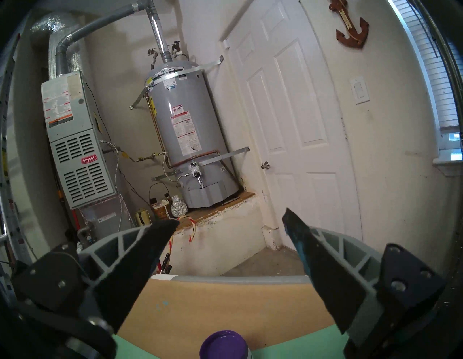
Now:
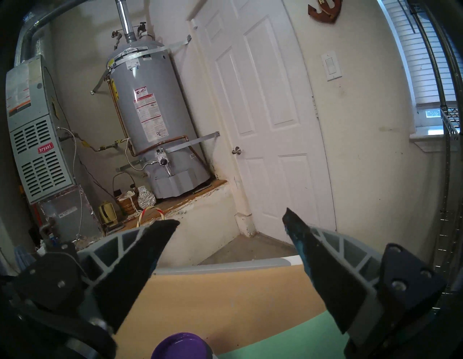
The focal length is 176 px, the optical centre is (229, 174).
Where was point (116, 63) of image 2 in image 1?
[154, 82]
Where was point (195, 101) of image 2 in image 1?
[226, 117]
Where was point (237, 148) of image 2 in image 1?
[266, 162]
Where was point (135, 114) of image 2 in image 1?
[171, 130]
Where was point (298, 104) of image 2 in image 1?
[327, 125]
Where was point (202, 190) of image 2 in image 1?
[230, 202]
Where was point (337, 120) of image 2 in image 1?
[365, 142]
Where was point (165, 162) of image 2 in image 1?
[198, 175]
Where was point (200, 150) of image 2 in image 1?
[230, 163]
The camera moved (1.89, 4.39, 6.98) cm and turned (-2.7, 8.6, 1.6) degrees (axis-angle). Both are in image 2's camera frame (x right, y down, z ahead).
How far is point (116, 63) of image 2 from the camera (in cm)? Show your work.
In image 1: (154, 82)
Lens distortion: too large to triangulate
Estimated depth ≈ 132.9 cm
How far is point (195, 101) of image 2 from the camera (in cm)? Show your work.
In image 1: (226, 117)
Lens distortion: small
With the camera's turn undone = (226, 117) rotated by (2.7, -8.6, -1.6) degrees = (197, 107)
Parallax in y = 107 − 101 = 6 px, too small to triangulate
Estimated depth ≈ 167.7 cm
